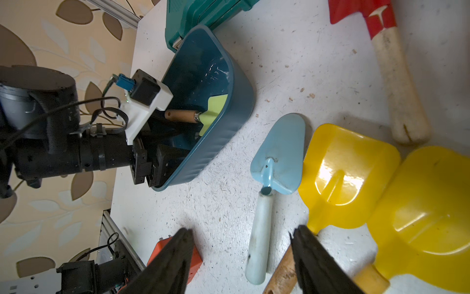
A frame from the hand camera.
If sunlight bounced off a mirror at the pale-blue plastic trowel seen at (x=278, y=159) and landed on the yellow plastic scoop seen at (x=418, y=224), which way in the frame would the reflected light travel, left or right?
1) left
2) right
2) right
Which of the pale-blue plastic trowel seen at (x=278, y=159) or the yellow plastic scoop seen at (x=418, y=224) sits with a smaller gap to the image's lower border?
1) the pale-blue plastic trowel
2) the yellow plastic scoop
2) the yellow plastic scoop
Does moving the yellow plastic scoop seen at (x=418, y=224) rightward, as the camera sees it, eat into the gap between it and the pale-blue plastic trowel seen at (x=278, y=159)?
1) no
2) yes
1) no
